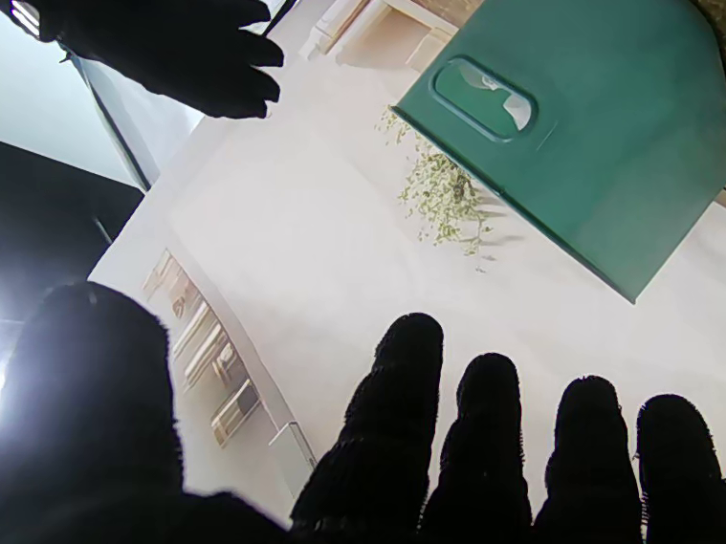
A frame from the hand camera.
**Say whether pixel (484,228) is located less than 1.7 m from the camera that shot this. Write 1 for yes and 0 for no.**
1

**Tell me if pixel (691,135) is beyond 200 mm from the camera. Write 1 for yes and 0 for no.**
1

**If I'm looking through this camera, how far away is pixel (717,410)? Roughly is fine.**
50 cm

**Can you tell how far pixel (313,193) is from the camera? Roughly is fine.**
95 cm

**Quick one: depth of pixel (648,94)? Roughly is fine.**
26 cm

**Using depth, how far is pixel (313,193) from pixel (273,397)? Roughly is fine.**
35 cm

